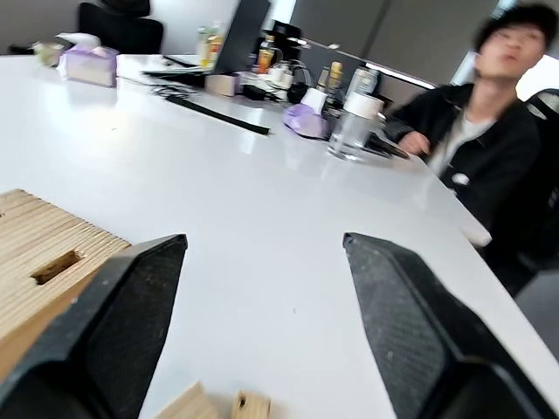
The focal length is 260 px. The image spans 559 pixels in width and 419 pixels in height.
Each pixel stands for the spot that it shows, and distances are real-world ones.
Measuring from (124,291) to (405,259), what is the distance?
0.229 feet

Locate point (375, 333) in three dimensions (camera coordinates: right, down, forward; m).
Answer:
(0.029, 0.031, 0.076)

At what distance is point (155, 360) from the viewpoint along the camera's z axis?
77 mm

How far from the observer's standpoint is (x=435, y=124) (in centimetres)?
99.0

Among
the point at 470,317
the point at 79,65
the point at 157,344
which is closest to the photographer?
the point at 470,317

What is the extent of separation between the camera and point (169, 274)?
8.8 cm

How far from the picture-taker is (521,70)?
81.8 centimetres

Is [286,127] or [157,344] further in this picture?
[286,127]

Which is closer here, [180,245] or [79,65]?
[180,245]

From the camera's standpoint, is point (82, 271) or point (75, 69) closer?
point (82, 271)

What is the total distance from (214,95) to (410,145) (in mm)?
713

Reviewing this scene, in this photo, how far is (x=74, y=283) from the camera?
0.149 metres

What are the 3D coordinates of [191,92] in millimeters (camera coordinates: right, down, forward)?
(-252, -398, 802)

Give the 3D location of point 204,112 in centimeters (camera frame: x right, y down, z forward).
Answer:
(-17.8, -28.6, 67.4)

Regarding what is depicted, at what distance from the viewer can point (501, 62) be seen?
2.714 ft

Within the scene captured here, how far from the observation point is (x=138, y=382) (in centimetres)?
6.7

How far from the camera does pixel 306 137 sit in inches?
30.24

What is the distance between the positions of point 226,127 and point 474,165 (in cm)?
80.1

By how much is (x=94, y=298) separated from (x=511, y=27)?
1271 mm

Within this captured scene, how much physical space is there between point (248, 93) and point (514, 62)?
33.86 inches

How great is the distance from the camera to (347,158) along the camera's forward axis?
709 millimetres

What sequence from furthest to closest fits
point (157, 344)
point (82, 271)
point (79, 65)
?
point (79, 65), point (82, 271), point (157, 344)

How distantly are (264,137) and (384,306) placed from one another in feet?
2.122
